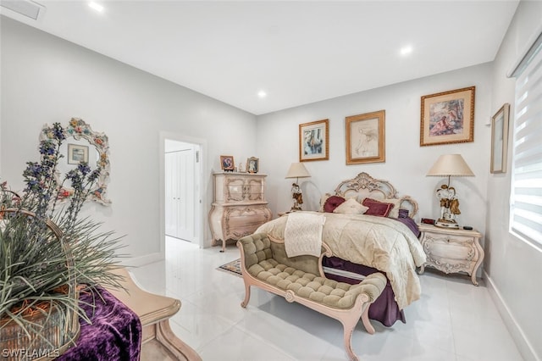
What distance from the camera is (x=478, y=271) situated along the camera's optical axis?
310 cm

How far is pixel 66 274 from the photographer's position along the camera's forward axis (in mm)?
637

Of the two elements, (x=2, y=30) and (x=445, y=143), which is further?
(x=445, y=143)

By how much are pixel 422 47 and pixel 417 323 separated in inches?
121

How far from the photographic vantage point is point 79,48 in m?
2.83

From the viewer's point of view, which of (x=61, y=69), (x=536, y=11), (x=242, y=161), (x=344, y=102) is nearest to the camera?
(x=536, y=11)

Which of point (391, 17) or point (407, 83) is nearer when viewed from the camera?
point (391, 17)

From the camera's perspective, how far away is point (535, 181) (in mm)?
1676

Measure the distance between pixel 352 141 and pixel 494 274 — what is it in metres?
2.65

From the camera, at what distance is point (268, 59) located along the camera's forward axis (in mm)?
3059

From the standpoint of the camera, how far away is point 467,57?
297cm

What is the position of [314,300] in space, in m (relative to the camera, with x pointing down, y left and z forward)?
(0.97, -0.35, 1.81)

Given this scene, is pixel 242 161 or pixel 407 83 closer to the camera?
pixel 407 83

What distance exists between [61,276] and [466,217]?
4.27 m

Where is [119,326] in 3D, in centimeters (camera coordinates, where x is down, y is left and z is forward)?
(44, 45, 67)

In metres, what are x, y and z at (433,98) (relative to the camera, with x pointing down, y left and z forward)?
(-1.26, -2.50, 3.47)

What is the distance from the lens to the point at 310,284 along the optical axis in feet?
6.61

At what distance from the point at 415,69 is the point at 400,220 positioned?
2217mm

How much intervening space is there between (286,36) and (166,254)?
12.7 ft

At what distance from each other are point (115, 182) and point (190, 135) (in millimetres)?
1468

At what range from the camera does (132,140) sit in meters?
3.34

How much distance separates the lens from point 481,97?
3.15 meters

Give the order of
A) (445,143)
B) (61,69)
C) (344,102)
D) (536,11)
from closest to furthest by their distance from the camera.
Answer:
(536,11), (61,69), (445,143), (344,102)
